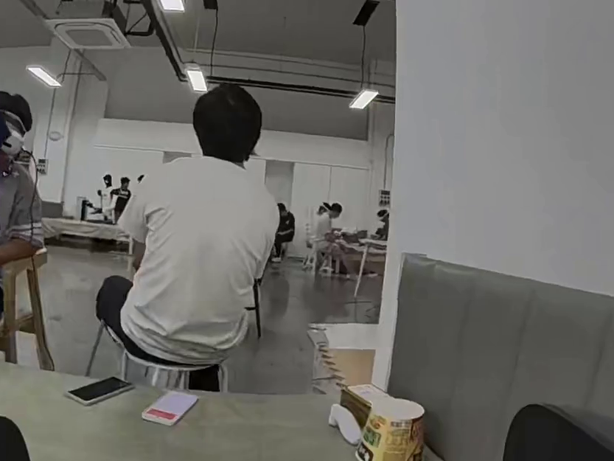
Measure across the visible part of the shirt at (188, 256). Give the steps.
True size ≈ 59.7 cm
Opposite edges: (157, 356), (219, 159)
Apparent size = √((219 - 157)² + (356 - 159)²) = 207 px
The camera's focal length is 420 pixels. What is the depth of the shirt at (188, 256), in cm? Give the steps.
Distance from the camera = focal length × true size / apparent size = 420 × 59.7 / 207 = 121.1 cm
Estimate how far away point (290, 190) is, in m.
8.629
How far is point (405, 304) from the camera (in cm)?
94.4
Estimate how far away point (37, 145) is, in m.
8.349
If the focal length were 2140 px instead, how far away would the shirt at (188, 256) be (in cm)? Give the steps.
Distance from the camera = focal length × true size / apparent size = 2140 × 59.7 / 207 = 617.2 cm
